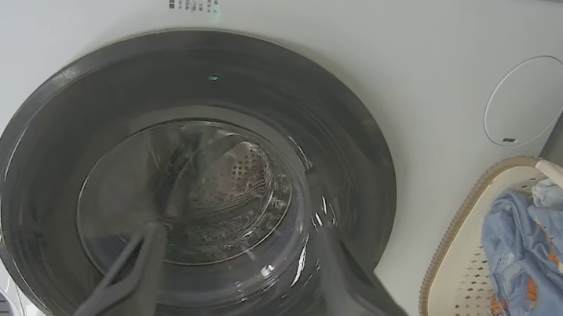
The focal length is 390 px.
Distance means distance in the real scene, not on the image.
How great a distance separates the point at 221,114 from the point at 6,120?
0.702 feet

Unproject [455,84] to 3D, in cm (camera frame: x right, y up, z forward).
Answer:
(18.4, 7.8, 44.2)

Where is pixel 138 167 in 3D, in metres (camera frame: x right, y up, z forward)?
(-0.167, -0.011, 0.436)

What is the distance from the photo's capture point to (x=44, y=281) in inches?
16.73

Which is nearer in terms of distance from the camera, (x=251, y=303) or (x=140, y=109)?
(x=140, y=109)

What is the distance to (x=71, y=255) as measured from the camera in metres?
0.44

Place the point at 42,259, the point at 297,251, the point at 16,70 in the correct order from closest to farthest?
the point at 16,70 → the point at 42,259 → the point at 297,251

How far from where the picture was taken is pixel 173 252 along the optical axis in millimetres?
518

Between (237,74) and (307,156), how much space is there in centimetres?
12.9

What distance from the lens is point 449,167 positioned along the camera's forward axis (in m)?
0.49

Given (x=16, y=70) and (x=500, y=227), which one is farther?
(x=500, y=227)

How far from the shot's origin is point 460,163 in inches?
19.48

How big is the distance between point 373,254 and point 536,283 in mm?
162

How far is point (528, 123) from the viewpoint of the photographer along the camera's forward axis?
0.49 metres

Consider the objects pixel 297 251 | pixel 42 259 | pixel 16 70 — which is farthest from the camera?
pixel 297 251

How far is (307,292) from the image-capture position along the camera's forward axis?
0.51 m

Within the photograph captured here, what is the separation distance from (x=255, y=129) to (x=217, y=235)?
184 millimetres

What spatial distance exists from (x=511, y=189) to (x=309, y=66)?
0.26 metres

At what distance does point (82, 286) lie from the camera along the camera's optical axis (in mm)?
452

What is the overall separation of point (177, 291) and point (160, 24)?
0.36 m

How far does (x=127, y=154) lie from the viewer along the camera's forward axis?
42.0 cm

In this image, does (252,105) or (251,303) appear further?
(251,303)

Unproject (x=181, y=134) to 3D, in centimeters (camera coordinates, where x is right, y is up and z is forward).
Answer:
(-11.4, 2.6, 43.2)
